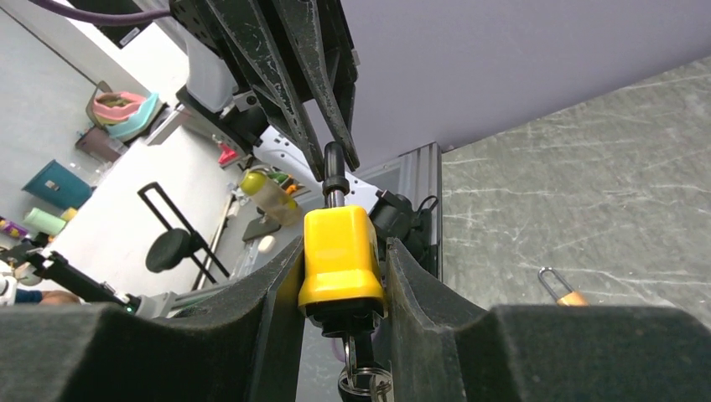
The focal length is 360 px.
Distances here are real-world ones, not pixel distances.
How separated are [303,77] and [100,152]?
3.103 meters

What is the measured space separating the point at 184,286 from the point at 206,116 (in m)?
2.471

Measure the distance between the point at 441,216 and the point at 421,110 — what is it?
23.4cm

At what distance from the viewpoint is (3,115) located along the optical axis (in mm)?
2207

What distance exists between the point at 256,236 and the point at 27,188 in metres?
2.046

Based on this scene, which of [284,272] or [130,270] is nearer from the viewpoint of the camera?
[284,272]

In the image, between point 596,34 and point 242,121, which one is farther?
point 596,34

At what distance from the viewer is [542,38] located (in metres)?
0.615

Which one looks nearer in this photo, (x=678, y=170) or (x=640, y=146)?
(x=678, y=170)

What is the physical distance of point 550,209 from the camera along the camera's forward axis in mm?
550

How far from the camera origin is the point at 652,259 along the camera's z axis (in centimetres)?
43.1

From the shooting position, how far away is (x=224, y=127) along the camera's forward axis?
508mm

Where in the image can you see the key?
(350, 363)

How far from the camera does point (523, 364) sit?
31 millimetres

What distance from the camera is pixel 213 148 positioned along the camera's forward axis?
3349mm

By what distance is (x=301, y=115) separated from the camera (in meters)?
0.160

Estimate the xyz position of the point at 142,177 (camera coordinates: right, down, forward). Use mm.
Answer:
(-1612, -162, 2646)

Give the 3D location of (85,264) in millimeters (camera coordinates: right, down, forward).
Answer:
(-1631, 384, 2124)
